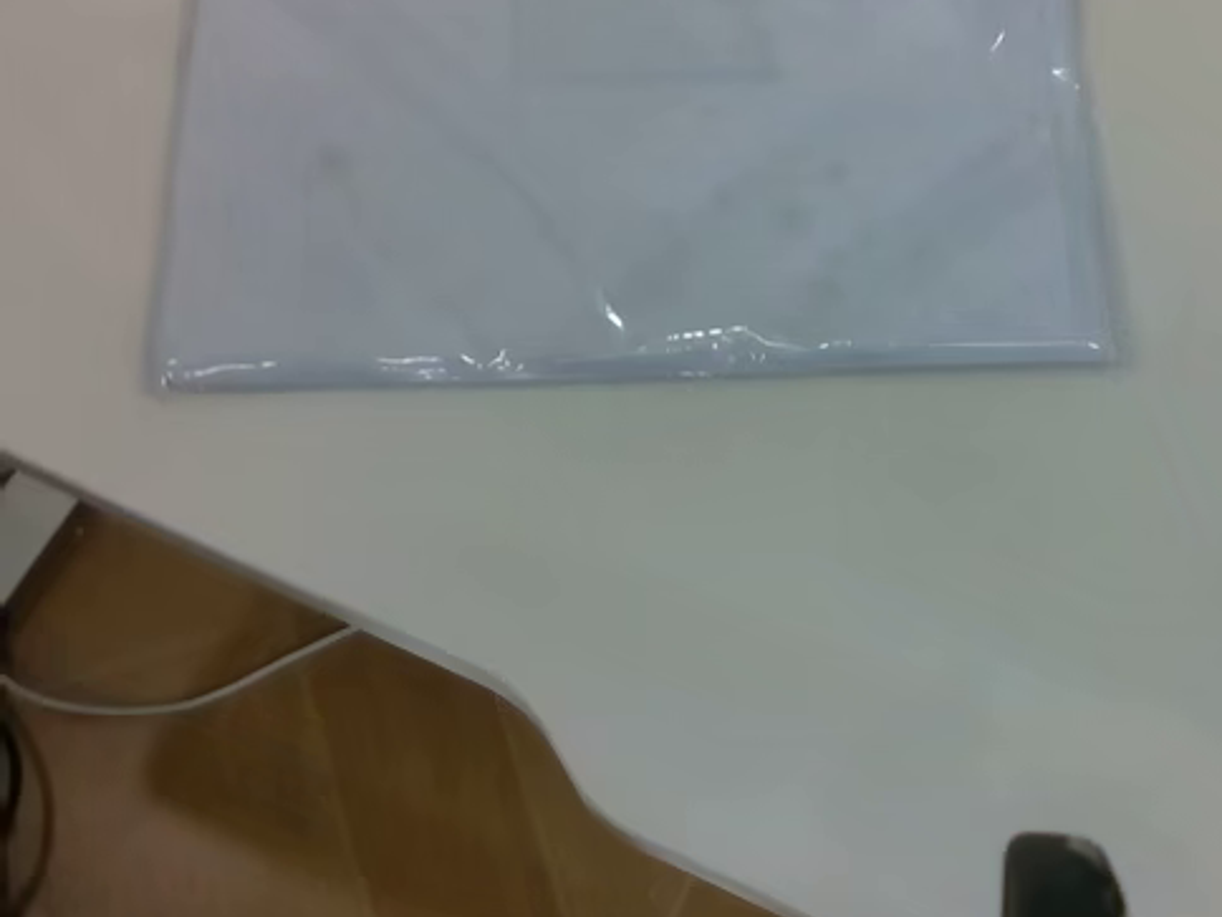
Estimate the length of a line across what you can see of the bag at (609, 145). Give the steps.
Physical size ≈ 31.8 cm
Edges: (172, 145), (1094, 145)
Apparent size = 1094 - 172 = 922 px
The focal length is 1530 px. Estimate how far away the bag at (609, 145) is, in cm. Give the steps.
Depth = focal length · physical size / apparent size = 1530 · 31.8 / 922 = 52.8 cm
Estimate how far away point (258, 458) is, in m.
0.490
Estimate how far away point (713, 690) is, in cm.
46.3
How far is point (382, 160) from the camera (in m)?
0.531
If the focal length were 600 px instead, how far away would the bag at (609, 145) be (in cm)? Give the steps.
Depth = focal length · physical size / apparent size = 600 · 31.8 / 922 = 20.7 cm
